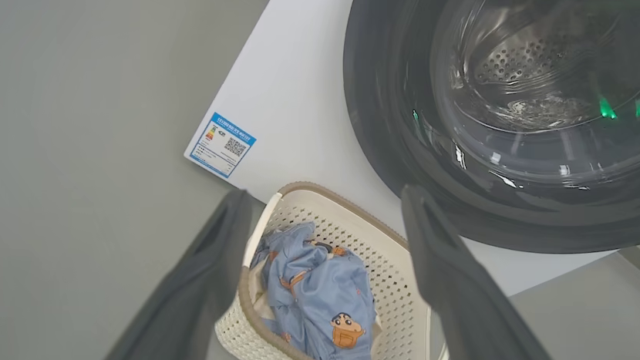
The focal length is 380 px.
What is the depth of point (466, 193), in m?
0.475
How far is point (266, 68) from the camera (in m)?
0.448
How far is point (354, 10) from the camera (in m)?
0.367
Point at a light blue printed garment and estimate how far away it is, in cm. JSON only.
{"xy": [322, 304], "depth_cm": 47.5}
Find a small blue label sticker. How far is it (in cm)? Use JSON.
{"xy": [223, 146], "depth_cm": 53.4}
